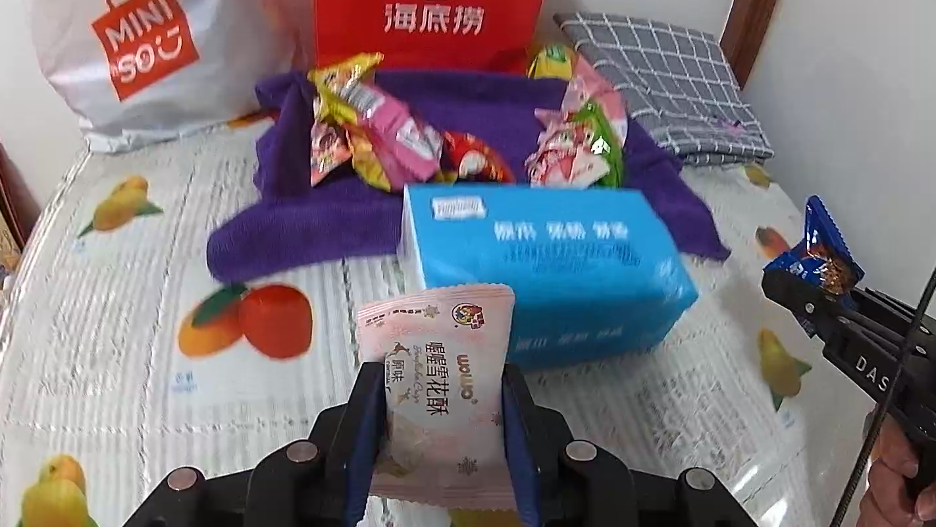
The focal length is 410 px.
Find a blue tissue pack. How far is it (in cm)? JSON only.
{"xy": [590, 264], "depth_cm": 18.5}
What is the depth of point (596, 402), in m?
0.20
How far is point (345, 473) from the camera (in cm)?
7.0
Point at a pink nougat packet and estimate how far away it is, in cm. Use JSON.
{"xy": [440, 342], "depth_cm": 11.9}
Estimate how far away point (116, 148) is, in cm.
29.4
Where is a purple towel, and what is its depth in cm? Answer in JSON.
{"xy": [298, 226], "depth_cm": 21.8}
